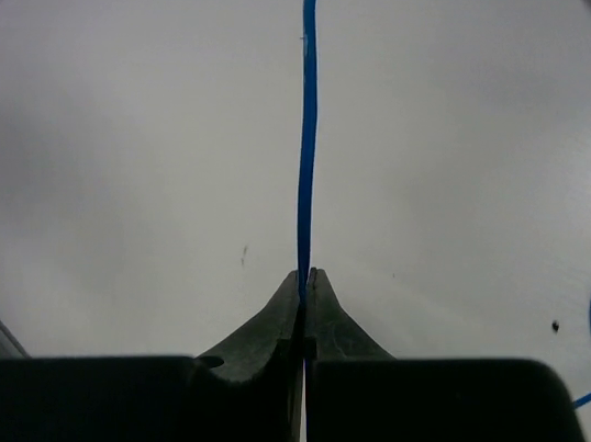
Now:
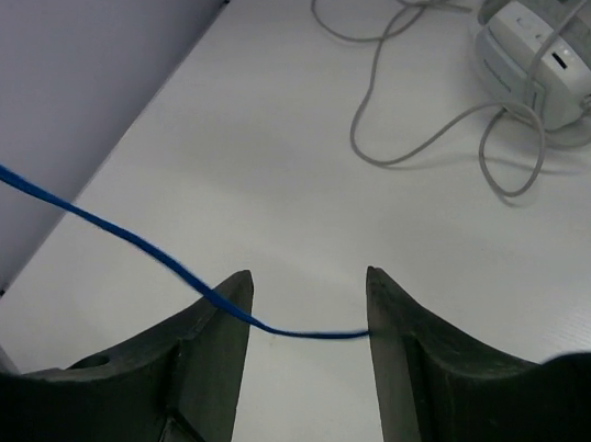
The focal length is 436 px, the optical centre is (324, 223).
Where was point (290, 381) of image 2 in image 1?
hidden
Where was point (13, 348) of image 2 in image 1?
out of view
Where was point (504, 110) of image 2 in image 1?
out of view
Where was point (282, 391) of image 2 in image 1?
hidden
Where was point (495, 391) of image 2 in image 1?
on the gripper
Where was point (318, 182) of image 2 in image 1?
[283, 10]
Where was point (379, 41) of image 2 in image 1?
out of view
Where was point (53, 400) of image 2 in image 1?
on the gripper
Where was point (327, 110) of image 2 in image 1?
out of view
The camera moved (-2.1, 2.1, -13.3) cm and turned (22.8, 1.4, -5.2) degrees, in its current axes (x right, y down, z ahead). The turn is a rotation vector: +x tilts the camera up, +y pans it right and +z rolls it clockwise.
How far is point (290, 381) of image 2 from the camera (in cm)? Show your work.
In image 1: hidden, so can't triangulate
Depth ≈ 35.8 cm
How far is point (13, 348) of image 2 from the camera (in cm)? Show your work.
In image 1: out of view, so can't triangulate
Depth ≈ 53.1 cm
